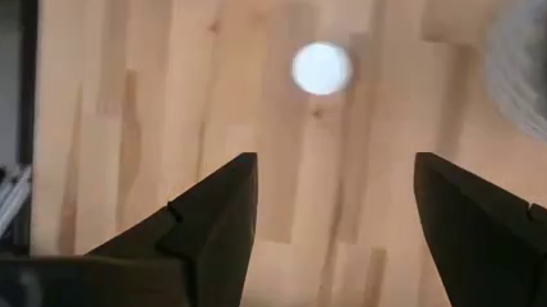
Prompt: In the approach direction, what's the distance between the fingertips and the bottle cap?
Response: 185 mm

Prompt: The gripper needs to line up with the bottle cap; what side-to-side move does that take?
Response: left 3 mm

